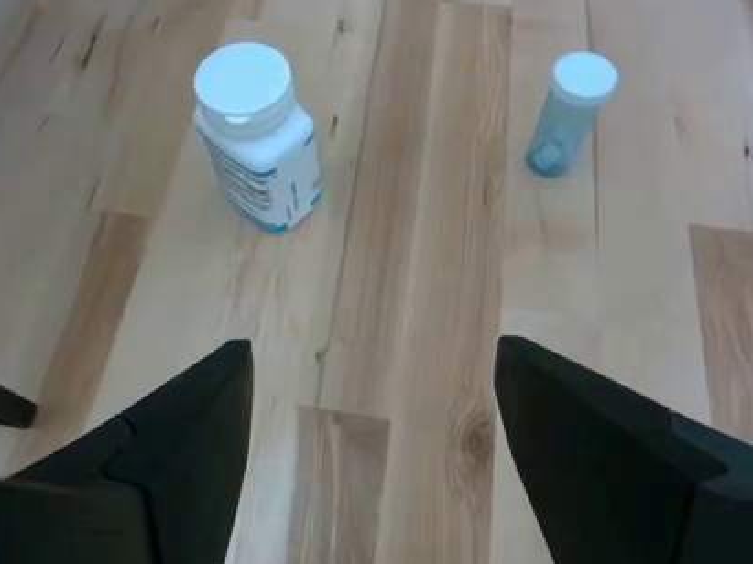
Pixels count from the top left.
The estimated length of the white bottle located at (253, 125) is 0.09m.
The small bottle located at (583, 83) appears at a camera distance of 0.25m.
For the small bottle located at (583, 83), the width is 0.02m.
